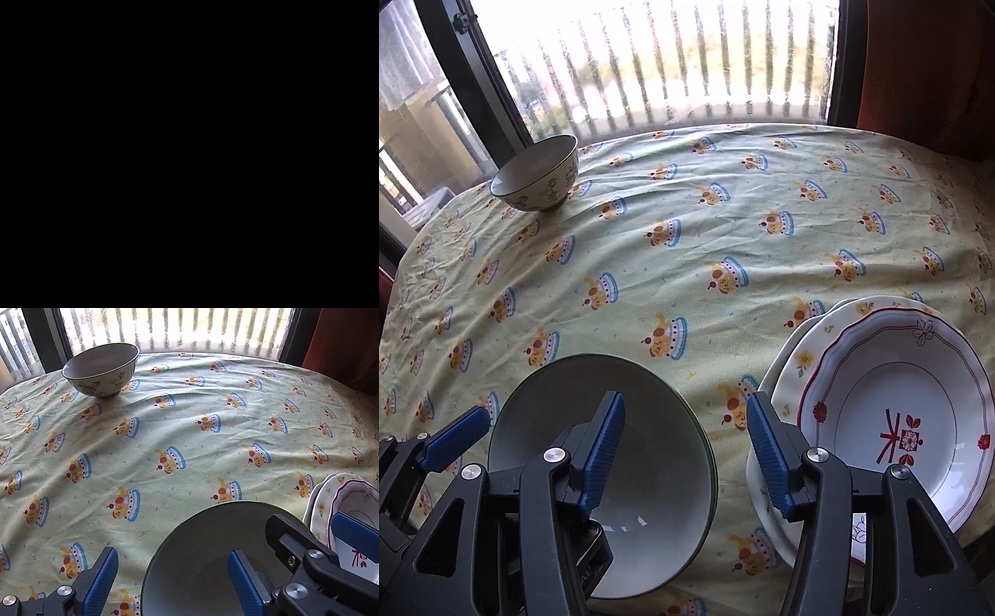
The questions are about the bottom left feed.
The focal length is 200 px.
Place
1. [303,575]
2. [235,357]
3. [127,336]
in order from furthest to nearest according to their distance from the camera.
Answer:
[127,336] → [235,357] → [303,575]

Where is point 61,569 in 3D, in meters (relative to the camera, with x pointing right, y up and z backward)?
(-0.137, -0.110, -0.163)

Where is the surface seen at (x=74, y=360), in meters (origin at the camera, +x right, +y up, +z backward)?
(-0.192, 0.190, -0.285)

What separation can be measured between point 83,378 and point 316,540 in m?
0.302

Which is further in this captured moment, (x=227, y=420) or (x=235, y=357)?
(x=235, y=357)

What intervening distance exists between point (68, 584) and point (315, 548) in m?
0.219

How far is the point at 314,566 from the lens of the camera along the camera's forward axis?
0.061m

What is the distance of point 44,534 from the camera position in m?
0.182

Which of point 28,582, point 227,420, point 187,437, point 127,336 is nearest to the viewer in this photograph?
point 28,582

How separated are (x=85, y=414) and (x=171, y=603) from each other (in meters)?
0.296

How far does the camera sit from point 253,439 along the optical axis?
0.284 metres

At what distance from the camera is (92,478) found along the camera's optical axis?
0.742 feet

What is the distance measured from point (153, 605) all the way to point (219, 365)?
1.401ft

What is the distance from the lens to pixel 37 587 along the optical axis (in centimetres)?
14.6

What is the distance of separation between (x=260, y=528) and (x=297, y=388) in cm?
39.8

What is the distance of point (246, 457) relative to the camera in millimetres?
263

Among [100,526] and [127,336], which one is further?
[127,336]

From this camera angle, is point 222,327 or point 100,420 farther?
point 222,327

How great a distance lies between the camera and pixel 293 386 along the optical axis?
39.8 cm

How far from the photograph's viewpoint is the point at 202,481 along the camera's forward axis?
239 mm

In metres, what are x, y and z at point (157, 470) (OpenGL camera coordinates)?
(-0.038, -0.011, -0.242)

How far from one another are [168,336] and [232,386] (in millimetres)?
1842

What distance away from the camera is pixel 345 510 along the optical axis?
0.195 m
